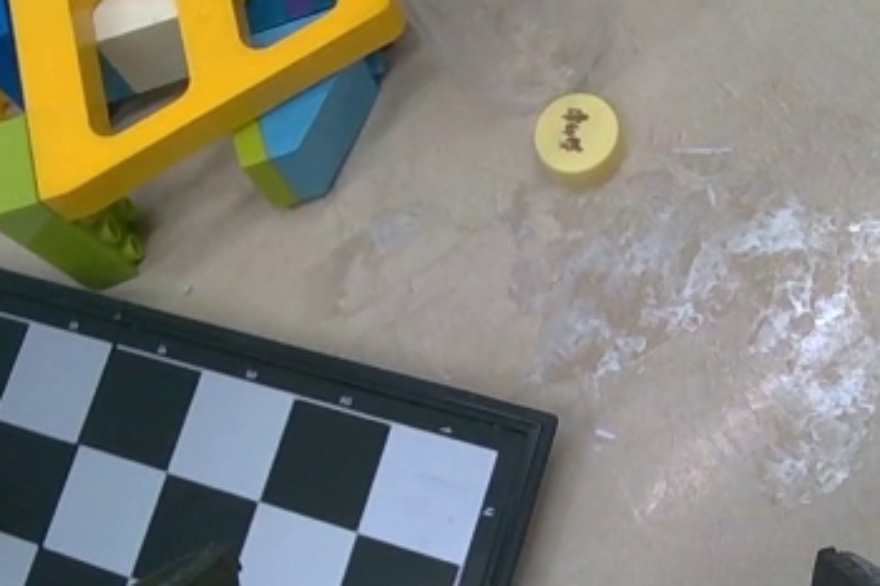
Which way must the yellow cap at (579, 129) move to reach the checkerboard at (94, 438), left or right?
left

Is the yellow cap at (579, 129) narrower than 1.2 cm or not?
no

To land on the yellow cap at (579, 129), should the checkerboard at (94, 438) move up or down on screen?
up

